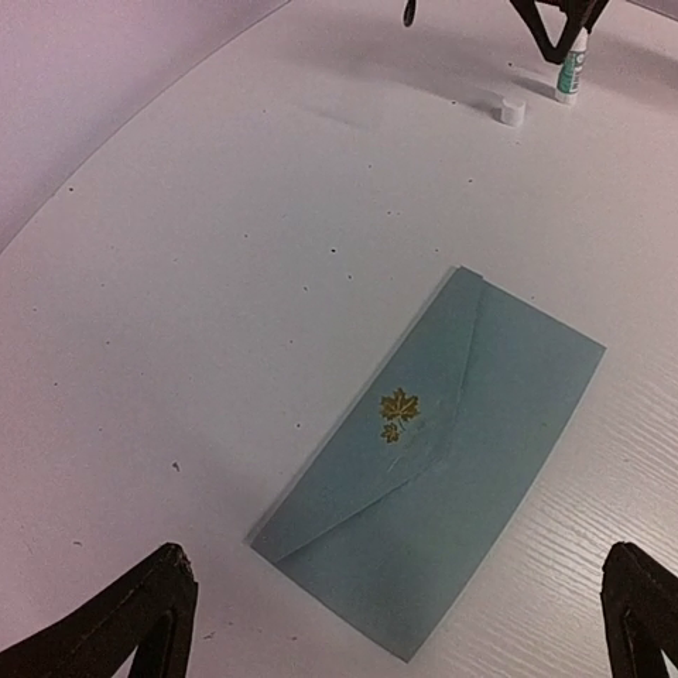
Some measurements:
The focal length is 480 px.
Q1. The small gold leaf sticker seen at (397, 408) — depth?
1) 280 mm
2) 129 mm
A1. 1)

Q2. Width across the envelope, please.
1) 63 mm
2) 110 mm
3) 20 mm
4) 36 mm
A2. 2)

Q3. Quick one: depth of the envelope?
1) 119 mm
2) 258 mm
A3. 2)

